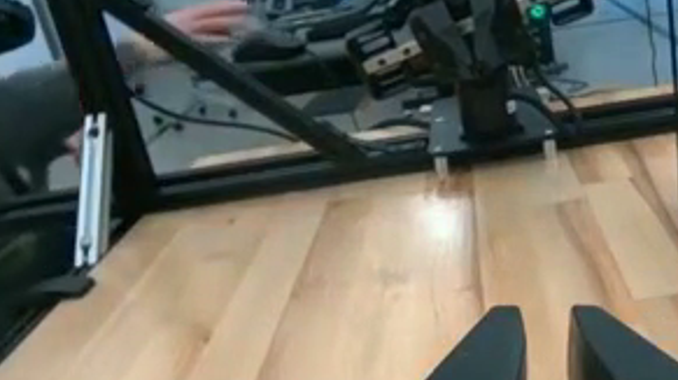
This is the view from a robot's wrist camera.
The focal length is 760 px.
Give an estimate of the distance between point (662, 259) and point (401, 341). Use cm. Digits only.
18.1
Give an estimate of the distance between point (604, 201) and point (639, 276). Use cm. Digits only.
13.1
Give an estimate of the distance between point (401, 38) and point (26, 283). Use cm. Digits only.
36.6
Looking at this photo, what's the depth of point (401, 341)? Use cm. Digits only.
45.7
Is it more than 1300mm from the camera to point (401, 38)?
Nope.
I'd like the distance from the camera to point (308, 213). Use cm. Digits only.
70.1
